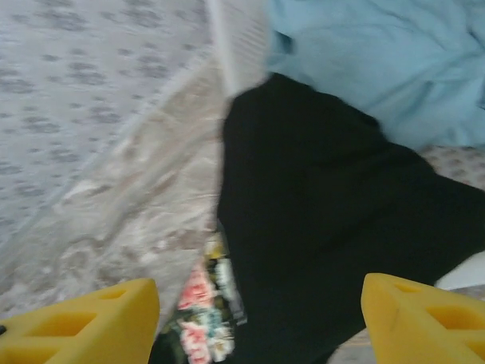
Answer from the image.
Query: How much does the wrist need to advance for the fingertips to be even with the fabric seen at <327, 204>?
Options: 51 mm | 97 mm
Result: 97 mm
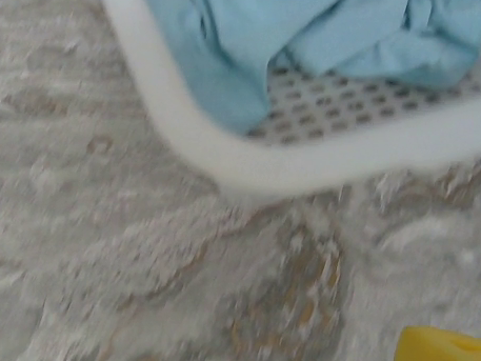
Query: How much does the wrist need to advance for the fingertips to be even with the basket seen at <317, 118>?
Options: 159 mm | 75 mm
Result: 159 mm
